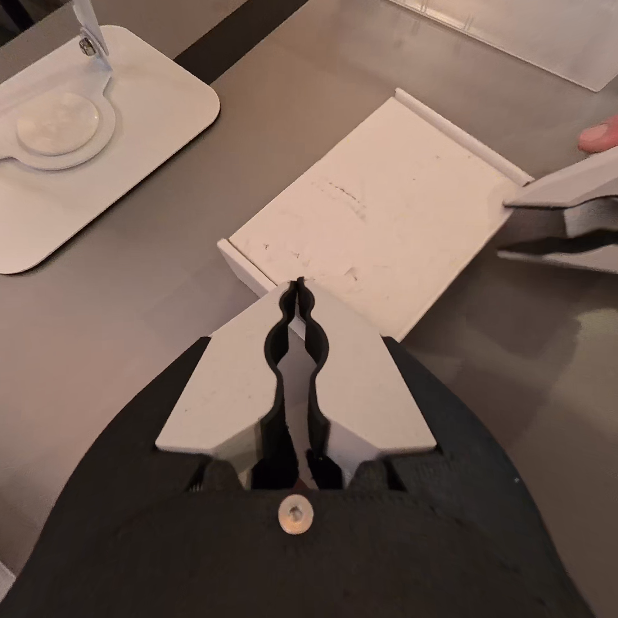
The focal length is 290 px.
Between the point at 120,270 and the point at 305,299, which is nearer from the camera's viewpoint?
the point at 305,299

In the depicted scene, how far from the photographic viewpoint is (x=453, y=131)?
180 millimetres

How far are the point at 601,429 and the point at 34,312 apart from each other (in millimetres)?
384

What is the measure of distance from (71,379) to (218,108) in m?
0.241

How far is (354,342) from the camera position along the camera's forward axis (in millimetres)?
93

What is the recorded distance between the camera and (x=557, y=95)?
274 millimetres

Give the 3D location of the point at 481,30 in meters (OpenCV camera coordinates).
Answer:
(0.160, -0.262, 0.283)

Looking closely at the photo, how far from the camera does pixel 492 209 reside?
17.1 cm

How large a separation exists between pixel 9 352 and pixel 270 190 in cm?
21.4

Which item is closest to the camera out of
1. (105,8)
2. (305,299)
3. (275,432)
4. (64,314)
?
(275,432)

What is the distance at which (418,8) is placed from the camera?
295 millimetres

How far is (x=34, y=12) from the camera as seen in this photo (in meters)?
1.352

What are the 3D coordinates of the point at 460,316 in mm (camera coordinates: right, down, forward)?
(106, 6, 209)

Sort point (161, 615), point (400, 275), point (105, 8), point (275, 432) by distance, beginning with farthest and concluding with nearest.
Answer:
point (105, 8), point (400, 275), point (275, 432), point (161, 615)

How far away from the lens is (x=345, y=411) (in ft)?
0.233

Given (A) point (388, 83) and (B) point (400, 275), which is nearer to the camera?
(B) point (400, 275)

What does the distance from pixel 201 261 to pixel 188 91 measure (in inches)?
6.44

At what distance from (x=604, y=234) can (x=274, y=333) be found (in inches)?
7.70

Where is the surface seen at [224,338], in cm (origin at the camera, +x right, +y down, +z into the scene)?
(-2.8, 1.0, 9.4)

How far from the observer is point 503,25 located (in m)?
0.272

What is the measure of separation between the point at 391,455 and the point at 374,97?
302 mm

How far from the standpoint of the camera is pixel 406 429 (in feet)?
0.222
